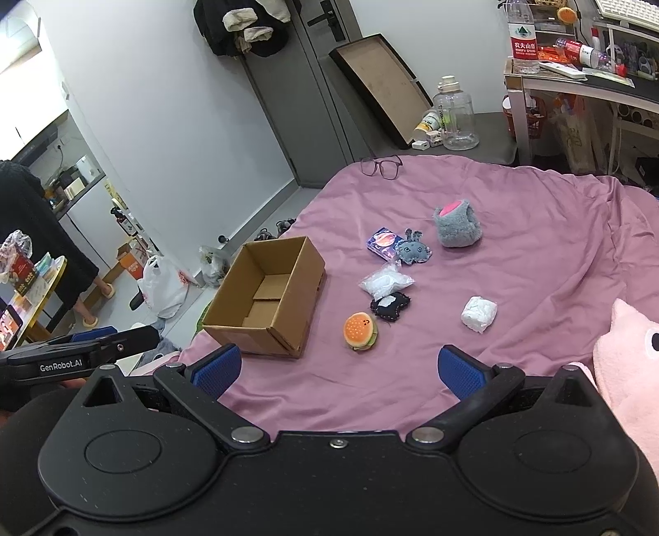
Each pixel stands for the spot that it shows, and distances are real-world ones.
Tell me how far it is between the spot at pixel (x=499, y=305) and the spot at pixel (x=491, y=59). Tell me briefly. Straight line: 965mm.
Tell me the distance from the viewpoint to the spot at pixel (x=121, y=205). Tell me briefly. 1345mm from the camera.
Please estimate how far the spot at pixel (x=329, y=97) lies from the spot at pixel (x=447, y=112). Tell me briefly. About 782mm.
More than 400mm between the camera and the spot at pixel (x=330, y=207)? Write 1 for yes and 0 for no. 1
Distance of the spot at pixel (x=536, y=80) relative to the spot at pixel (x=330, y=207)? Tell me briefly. Around 598mm.
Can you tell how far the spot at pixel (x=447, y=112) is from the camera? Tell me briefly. Estimated at 780mm.
